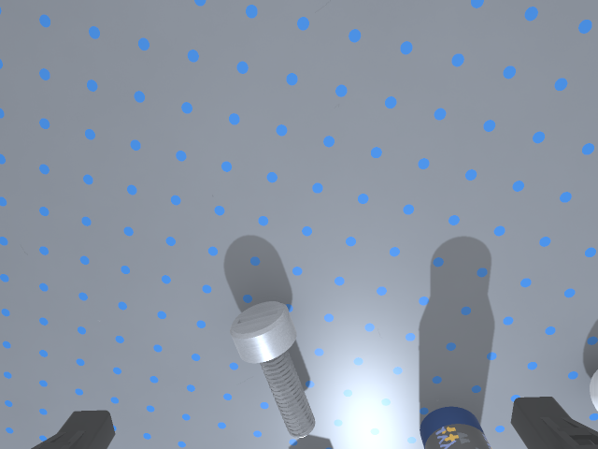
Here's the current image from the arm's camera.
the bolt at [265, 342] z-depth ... 20.9 centimetres
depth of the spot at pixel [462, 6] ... 18.4 centimetres
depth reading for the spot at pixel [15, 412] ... 28.8 centimetres
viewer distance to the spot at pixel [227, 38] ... 19.6 centimetres
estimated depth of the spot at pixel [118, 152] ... 21.9 centimetres
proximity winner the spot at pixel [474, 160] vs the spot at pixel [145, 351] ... the spot at pixel [474, 160]
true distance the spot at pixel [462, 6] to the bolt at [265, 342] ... 20.7 centimetres
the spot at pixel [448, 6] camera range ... 18.5 centimetres
